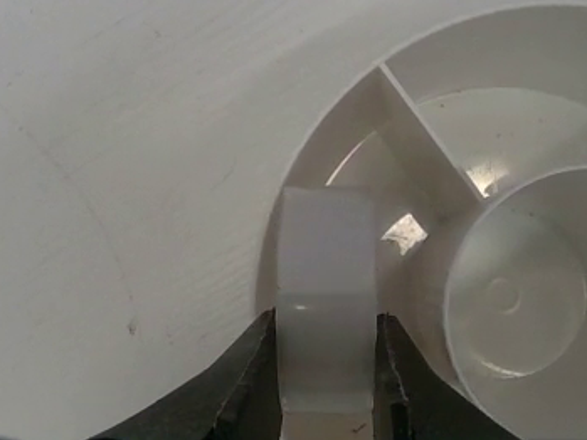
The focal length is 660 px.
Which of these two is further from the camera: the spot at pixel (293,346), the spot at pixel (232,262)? the spot at pixel (232,262)
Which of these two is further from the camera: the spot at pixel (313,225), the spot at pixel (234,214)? the spot at pixel (234,214)
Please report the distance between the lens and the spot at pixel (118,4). 267mm
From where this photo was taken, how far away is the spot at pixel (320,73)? 257mm
